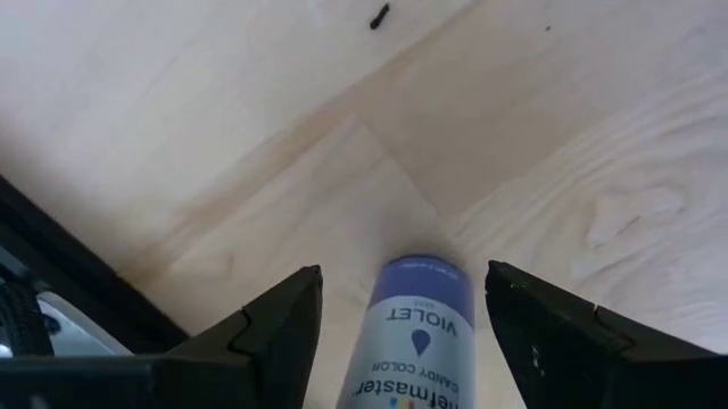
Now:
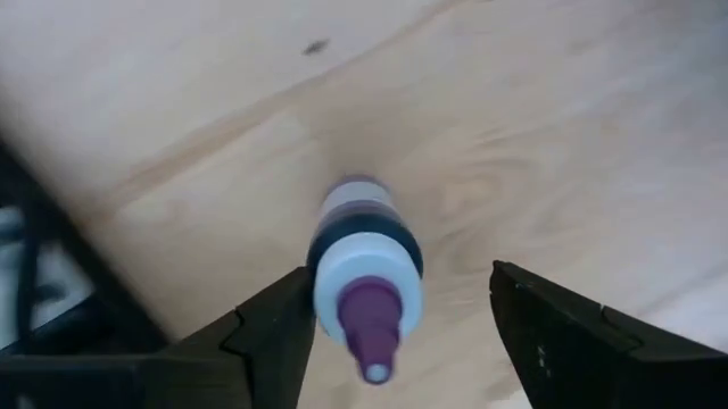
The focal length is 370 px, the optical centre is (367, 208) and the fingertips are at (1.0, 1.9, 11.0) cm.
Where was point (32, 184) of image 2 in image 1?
[71, 243]
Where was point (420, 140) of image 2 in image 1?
[559, 139]
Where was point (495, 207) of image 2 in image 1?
[684, 223]
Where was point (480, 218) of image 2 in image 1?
[658, 241]
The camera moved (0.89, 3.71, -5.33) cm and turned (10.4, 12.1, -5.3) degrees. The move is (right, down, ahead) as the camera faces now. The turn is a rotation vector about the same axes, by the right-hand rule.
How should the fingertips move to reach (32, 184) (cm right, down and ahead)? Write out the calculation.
Match in image 1: (71, 243)
Lens distortion: small
Corrected for the turn = (71, 243) rotated by (-10.4, -12.1, 5.3) degrees = (-106, 290)
Disparity in x = -106 - 32 = -138 px
Pixels from centre = -106 - 367 = -473 px
Depth = (focal length × move right - pixels from centre × move ahead) / disparity = (370 × 0.89 - (-473) × (-5.33)) / (-138) = (329.3 - 2521.09) / (-138) = -2191.79 / (-138) = 15.9 cm
Right of the camera ≈ -14.6 cm
Down from the camera ≈ -1.0 cm
From the fingertips = (right, down, depth) - fingertips = (-14.6, -1.0, 15.9) - (1.0, 1.9, 11.0) = (-15.6, -2.9, 4.9) cm
Would closing now pinch that exact spot? no
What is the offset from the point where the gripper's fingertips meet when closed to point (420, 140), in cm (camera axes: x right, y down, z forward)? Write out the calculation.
Match in image 1: (559, 139)
Lens distortion: small
Corrected for the turn = (559, 139) rotated by (-10.4, -12.1, 5.3) degrees = (469, 223)
Disparity in y = 223 - 140 = 83 px
Pixels from centre = 223 - 208 = 15 px
Depth = (focal length × move down - pixels from centre × move ahead) / disparity = (370 × 3.71 - 15 × (-5.33)) / 83 = (1372.7 - (-79.95)) / 83 = 1452.65 / 83 = 17.5 cm
Right of the camera = (x - centre x) × depth / focal length = (420 - 367) × 17.5 / 370 = 2.5 cm
Down from the camera = (y - centre y) × depth / focal length = (140 - 208) × 17.5 / 370 = -3.2 cm
From the fingertips = (right, down, depth) - fingertips = (2.5, -3.2, 17.5) - (1.0, 1.9, 11.0) = (1.5, -5.1, 6.5) cm
Would closing now pinch that exact spot? no
